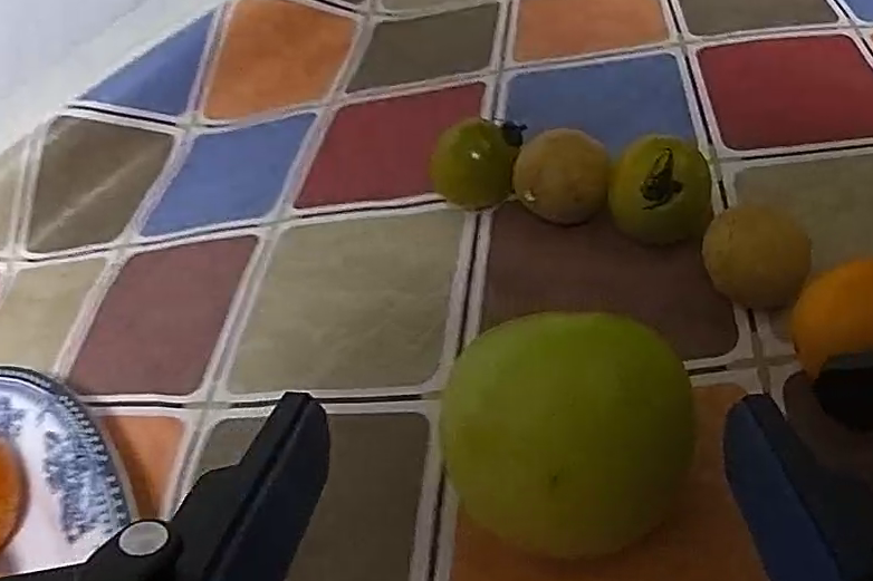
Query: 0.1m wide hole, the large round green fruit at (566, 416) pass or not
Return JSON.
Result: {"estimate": true}
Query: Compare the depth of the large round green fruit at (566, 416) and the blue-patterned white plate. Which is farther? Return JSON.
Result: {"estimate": "blue-patterned white plate"}
